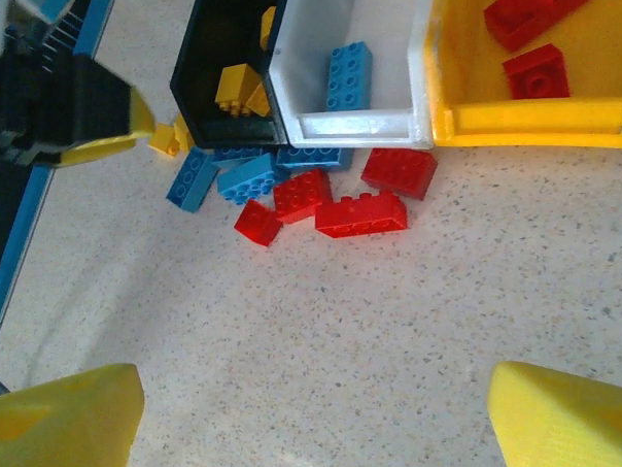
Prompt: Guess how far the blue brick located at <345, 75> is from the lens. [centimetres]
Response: 34.4 cm

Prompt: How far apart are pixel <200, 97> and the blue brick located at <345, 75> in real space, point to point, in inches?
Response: 5.9 in

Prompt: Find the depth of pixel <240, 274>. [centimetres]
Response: 38.2 cm

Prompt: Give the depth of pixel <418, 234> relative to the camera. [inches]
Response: 11.9 in

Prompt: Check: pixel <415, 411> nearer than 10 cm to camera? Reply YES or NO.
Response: NO

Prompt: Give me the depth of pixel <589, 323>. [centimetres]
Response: 23.6 cm

